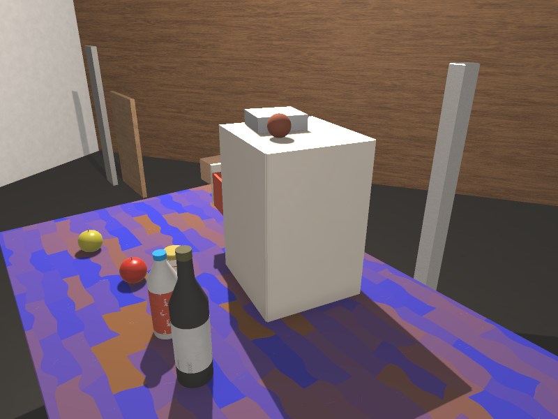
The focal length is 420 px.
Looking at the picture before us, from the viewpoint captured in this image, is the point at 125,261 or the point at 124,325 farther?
the point at 125,261

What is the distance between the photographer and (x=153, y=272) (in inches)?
36.12

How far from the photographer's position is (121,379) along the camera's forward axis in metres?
0.862

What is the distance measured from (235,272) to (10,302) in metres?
1.865

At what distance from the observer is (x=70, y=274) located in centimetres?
122.3

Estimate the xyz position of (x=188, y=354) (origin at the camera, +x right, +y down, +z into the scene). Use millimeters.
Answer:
(-176, 282, 807)

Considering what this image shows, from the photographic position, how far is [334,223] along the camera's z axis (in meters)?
1.009

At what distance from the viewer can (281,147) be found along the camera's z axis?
2.967 ft

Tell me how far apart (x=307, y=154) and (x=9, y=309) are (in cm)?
221.0

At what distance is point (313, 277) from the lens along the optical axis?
3.430ft

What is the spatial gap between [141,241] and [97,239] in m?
0.141

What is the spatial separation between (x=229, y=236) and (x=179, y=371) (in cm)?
43.6

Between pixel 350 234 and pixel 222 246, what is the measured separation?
1.650 ft

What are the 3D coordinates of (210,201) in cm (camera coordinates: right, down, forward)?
(-28.7, -3.4, 173.4)

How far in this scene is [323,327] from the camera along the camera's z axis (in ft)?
3.331

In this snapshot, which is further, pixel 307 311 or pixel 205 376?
pixel 307 311

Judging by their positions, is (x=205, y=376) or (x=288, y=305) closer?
(x=205, y=376)

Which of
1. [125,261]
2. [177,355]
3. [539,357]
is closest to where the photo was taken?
[177,355]

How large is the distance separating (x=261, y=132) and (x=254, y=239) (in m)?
0.261

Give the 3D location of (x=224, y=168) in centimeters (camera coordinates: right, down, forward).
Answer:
(-14.6, -11.0, 112.2)

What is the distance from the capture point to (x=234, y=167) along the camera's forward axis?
1.048 metres

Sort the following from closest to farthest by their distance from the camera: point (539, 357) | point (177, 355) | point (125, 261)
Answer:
point (177, 355), point (539, 357), point (125, 261)

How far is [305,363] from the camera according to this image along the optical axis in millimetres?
908
